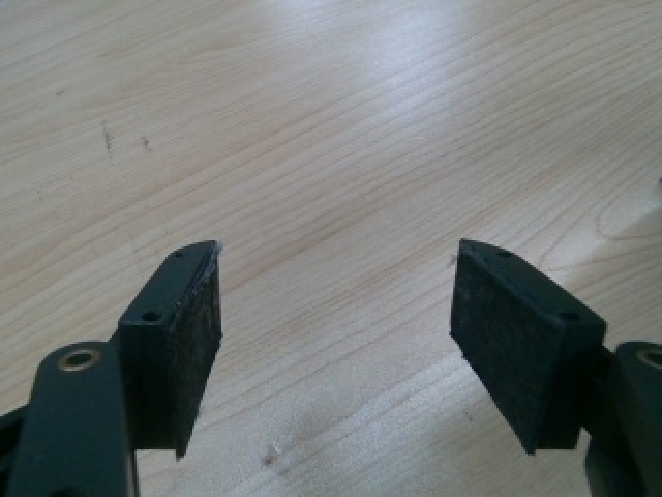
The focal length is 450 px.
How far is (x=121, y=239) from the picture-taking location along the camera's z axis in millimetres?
200

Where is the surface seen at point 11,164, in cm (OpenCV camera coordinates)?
(-18.6, -4.9, 24.3)

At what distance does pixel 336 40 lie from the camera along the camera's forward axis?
10.59 inches

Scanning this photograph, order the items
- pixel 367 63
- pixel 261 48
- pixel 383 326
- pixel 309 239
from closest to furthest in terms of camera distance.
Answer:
pixel 383 326 → pixel 309 239 → pixel 367 63 → pixel 261 48

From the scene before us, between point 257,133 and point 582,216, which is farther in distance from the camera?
point 257,133

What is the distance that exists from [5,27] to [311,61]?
287 mm

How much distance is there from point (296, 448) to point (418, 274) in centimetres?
7.6

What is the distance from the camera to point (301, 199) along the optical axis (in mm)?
201

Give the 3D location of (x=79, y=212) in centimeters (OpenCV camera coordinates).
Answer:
(-12.6, -1.8, 21.4)

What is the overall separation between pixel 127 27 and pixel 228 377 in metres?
0.29

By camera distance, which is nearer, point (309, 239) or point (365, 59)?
point (309, 239)

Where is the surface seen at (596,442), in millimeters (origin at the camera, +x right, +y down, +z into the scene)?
(40, 29, 71)

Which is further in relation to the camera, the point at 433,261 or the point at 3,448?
the point at 433,261

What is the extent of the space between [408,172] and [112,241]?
0.14 meters

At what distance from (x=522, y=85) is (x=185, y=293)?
208 millimetres

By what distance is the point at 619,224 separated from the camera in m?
0.18

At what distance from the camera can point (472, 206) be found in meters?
0.19

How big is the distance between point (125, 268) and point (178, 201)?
4.1 centimetres

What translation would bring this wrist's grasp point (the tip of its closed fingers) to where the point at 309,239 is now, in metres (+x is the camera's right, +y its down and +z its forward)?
(-0.009, -0.010, 0.075)

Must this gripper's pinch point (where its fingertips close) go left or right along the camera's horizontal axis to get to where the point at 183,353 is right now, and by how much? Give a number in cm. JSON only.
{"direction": "left", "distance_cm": 2.6}

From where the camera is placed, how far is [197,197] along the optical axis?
0.687 feet

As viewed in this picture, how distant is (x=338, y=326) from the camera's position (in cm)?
16.4

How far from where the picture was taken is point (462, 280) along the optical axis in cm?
10.4

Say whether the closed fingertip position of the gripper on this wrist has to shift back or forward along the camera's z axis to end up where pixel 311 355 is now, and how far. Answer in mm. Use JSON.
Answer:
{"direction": "forward", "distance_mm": 46}

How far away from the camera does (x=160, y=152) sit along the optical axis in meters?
0.23

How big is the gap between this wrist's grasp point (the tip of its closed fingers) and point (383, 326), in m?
0.06

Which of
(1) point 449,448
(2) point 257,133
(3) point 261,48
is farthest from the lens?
(3) point 261,48
